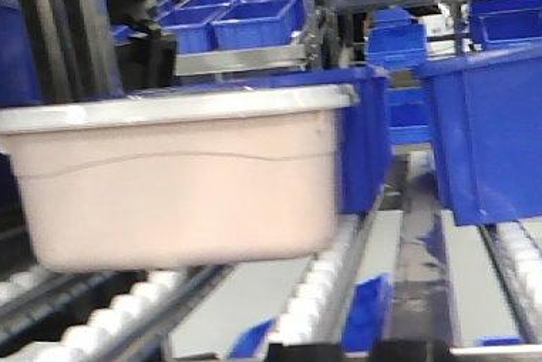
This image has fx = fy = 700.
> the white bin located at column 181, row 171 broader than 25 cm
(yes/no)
no
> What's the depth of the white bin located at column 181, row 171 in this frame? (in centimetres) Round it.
~58 cm
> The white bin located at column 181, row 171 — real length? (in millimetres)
~266 mm
